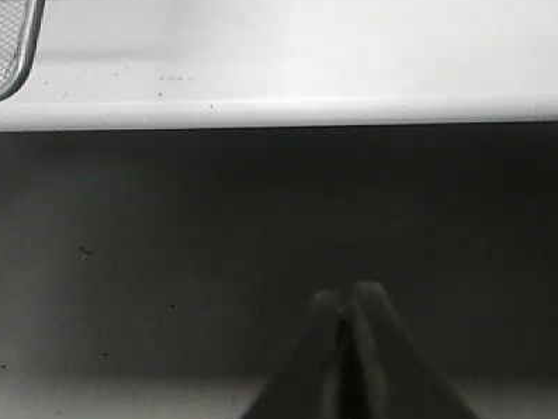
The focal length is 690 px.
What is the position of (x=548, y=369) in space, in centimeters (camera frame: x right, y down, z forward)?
(39.5, 23.3, 101.0)

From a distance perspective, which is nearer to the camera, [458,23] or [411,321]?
[458,23]

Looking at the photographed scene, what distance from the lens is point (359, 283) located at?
3.632 ft

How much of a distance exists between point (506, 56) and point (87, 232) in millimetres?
958

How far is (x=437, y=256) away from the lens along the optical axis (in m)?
1.097

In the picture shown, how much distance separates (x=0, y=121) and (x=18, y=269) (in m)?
0.850

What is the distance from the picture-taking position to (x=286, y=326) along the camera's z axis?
1107 millimetres

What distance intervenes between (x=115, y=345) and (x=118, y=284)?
9.6 centimetres

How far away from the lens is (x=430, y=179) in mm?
1137

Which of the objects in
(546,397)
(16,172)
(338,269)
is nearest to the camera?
(546,397)

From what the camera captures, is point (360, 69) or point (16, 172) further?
point (16, 172)

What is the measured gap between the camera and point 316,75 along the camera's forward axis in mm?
402

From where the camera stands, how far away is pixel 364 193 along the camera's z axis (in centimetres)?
114.9

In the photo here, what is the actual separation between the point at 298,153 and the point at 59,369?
50.7 cm

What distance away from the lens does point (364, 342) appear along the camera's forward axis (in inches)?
3.64

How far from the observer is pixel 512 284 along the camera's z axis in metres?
1.060

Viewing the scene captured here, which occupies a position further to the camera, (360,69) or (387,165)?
(387,165)

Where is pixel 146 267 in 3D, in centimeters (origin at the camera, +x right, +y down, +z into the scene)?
(-21.6, 9.4, 118.0)

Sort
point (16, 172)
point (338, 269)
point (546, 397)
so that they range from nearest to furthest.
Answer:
point (546, 397), point (338, 269), point (16, 172)

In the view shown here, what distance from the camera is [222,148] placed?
1211mm

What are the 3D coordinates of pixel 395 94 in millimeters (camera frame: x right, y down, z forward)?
(67, -66, 389)

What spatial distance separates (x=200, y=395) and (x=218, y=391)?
0.028 meters

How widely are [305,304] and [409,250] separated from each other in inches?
7.34
